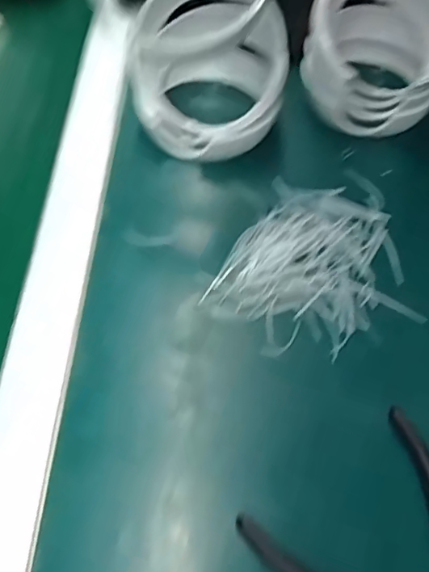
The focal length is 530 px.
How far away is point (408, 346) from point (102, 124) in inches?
11.38

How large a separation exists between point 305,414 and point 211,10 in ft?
1.099

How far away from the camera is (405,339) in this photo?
354 mm

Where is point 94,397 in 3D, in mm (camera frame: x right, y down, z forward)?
(-75, 70, 328)

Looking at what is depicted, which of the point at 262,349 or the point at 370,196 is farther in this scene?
the point at 370,196

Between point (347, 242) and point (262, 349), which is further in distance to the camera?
point (347, 242)

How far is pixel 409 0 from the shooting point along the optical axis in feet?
1.513

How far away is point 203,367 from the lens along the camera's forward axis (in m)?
0.342

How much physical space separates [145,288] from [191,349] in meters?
0.055

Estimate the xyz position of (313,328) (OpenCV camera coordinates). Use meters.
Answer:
(0.067, 0.029, 0.355)

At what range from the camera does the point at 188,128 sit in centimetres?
45.2

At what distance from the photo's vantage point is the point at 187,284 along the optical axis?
14.62 inches

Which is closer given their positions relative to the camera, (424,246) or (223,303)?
(223,303)

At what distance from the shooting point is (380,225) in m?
0.403

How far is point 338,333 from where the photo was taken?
1.163 ft

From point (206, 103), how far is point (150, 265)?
202 mm

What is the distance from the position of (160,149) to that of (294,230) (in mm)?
135

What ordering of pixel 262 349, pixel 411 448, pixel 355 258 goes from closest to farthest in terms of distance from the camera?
1. pixel 411 448
2. pixel 262 349
3. pixel 355 258

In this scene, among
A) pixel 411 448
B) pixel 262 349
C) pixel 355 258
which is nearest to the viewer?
pixel 411 448

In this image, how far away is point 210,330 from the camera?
1.165ft

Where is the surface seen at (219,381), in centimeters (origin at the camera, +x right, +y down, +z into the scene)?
(0.3, 6.2, 33.7)

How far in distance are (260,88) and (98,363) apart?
0.980 feet

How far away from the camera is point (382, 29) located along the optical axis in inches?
19.17
